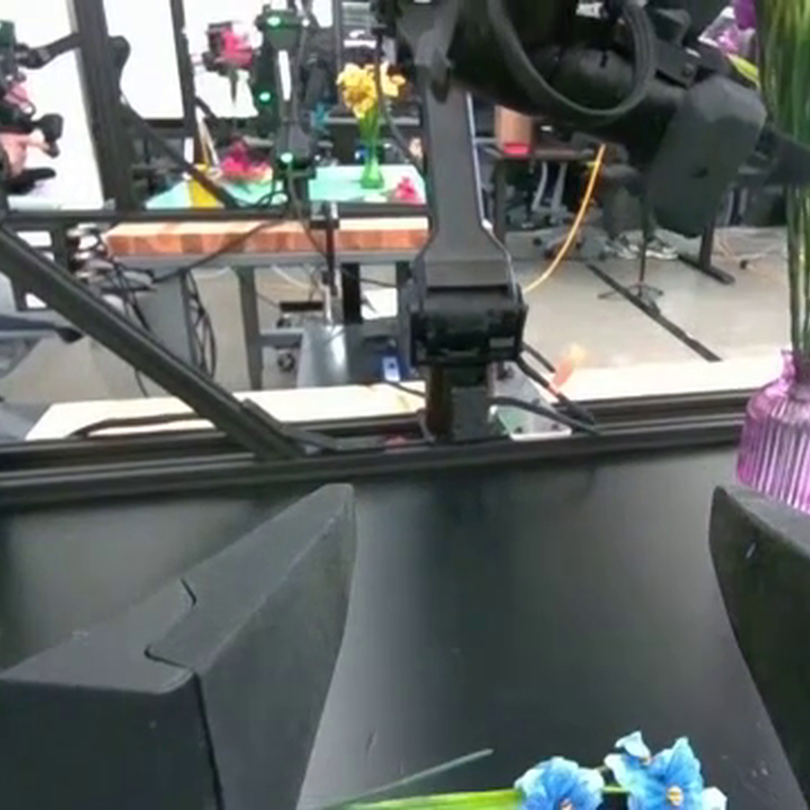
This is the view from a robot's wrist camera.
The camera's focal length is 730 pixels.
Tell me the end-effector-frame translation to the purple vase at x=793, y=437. 0.180 m to the right, 0.125 m down and 0.315 m forward
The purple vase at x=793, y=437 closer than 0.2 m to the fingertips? No
